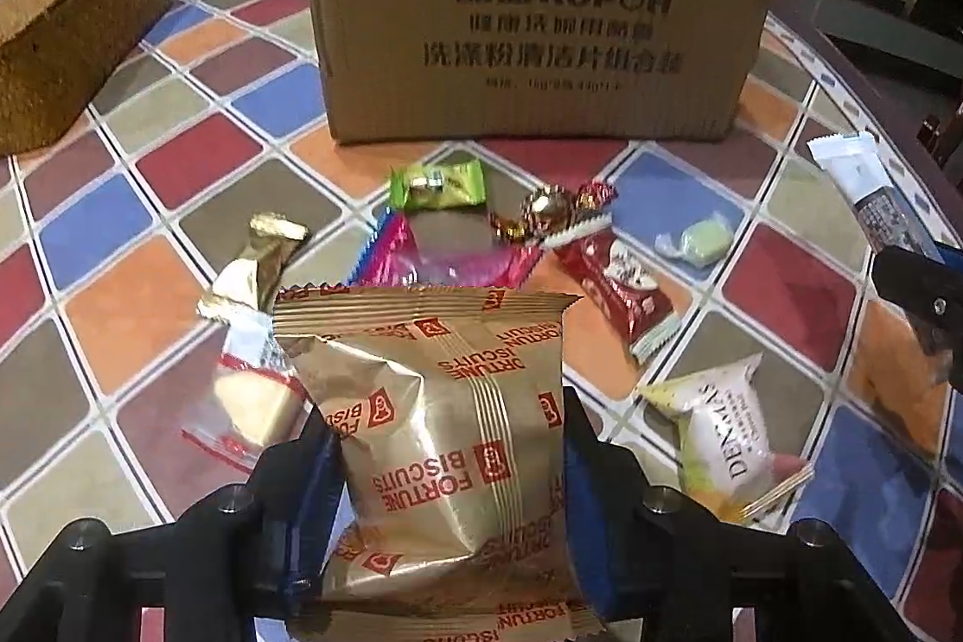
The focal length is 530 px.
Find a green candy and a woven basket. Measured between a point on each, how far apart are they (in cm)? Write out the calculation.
Green candy: at (441, 188), depth ≈ 24.2 cm
Woven basket: at (39, 50), depth ≈ 27.0 cm
Offset in the image plane ≈ 30.7 cm
Depth offset = 27.0 − 24.2 = 2.8 cm
Straight-line distance = √(offset in the image plane² + depth offset²) = √(30.7² + 2.8²) = 30.8 cm
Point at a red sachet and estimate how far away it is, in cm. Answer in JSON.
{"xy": [618, 283], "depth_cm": 20.0}
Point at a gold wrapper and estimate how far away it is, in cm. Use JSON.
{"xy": [272, 249], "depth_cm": 22.5}
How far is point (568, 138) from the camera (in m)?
0.28
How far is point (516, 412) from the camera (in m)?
0.09
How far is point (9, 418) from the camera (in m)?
0.18
